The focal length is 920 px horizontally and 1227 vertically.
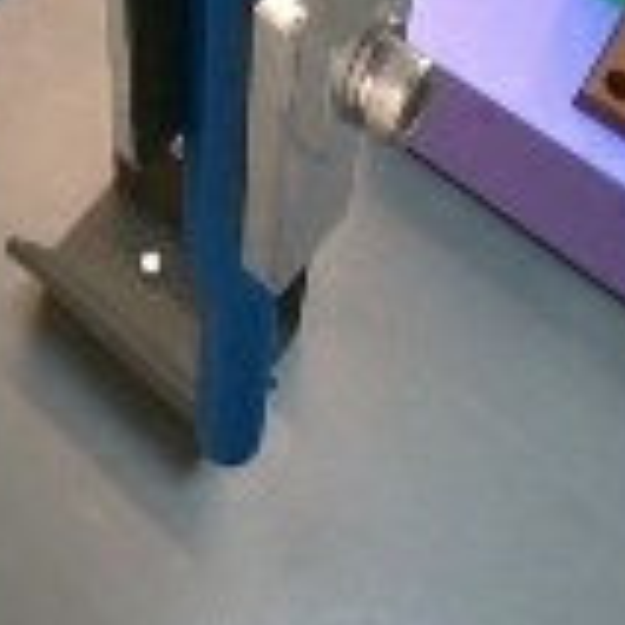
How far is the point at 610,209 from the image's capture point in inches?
19.30

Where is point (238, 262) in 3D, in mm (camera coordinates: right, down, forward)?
(-13, -6, 156)

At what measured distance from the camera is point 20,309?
45.9 centimetres

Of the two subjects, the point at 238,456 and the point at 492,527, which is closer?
the point at 238,456

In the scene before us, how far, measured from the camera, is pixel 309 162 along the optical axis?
0.130 metres

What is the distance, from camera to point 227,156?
0.143m

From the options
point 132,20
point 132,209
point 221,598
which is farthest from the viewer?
point 132,209

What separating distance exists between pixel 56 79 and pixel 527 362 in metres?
0.294

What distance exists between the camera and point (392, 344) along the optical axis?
0.481 m

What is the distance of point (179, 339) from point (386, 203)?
5.47 inches

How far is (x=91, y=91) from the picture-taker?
21.19 inches

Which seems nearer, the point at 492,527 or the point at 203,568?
the point at 203,568

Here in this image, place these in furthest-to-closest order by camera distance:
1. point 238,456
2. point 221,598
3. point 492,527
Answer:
point 492,527, point 221,598, point 238,456

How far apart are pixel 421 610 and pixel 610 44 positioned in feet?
0.819

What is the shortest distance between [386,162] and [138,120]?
0.408m

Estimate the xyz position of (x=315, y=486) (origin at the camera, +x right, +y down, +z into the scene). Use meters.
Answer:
(0.000, 0.062, 0.436)

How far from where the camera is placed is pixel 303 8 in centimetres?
11.4

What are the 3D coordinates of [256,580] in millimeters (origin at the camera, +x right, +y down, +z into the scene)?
(-26, 90, 409)

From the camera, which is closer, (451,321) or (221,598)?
(221,598)

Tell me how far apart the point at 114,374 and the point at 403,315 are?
5.98 inches

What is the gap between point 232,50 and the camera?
13.1cm

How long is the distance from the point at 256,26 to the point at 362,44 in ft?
0.051

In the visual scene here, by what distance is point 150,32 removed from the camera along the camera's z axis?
0.135m
